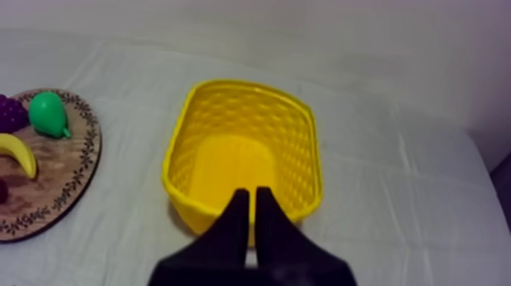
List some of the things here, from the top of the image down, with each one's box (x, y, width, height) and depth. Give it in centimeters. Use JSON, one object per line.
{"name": "yellow plastic basket", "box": [162, 80, 160, 166], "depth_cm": 48.3}
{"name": "round wooden board", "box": [0, 89, 101, 154], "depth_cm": 36.7}
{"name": "green toy pear", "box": [29, 91, 42, 47], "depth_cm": 36.9}
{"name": "yellow toy banana", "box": [0, 133, 36, 46], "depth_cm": 32.9}

